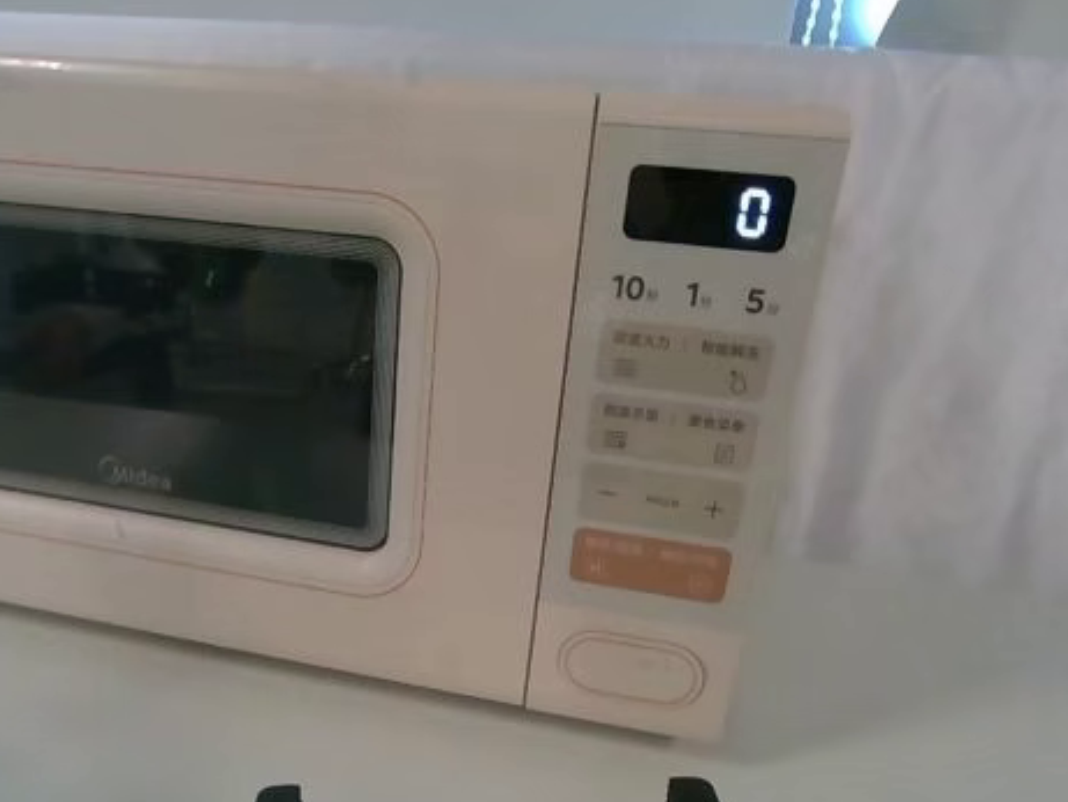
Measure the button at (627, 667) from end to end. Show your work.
Actual size ≈ 5.5 cm
Edges: (562, 658), (702, 679)
Size in the image = √((702 − 562)² + (679 − 658)²) = 142 px
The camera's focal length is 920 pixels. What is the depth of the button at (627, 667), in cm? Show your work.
Depth = focal length × actual size / size in the image = 920 × 5.5 / 142 = 35.6 cm
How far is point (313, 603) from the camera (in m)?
0.390
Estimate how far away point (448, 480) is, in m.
0.355
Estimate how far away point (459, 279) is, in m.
0.326
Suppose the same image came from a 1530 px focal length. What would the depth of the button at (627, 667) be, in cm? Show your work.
Depth = focal length × actual size / size in the image = 1530 × 5.5 / 142 = 59.3 cm
